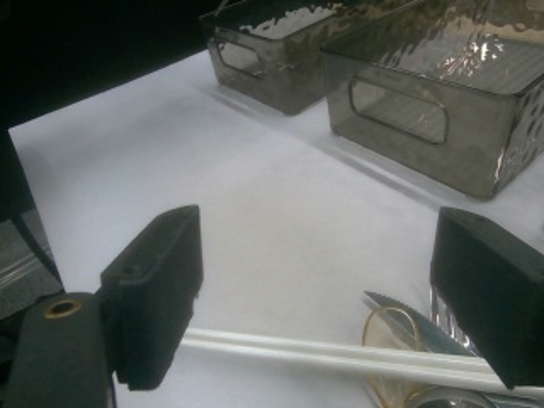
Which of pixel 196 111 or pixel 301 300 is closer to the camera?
pixel 301 300

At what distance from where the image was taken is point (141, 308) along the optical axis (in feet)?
0.220

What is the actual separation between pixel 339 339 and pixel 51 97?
41.51 inches

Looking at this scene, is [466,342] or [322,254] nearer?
[466,342]

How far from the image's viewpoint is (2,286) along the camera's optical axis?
1118mm

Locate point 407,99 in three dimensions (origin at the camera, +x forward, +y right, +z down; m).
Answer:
(0.256, 0.095, -0.073)

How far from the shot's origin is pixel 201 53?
0.554m

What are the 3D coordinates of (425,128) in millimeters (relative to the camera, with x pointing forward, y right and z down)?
(251, 106, -52)

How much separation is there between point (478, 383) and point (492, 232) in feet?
0.342

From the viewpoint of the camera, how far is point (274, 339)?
0.193 meters

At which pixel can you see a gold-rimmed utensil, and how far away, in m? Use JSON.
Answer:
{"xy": [398, 339], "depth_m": 0.183}

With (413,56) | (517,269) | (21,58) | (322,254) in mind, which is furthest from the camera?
(21,58)

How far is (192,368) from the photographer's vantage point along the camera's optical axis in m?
0.194

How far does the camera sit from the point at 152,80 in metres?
0.513

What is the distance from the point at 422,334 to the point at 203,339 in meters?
0.115

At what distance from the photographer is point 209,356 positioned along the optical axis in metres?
0.198

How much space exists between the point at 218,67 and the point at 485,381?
0.402 m

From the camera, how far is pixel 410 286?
0.204m
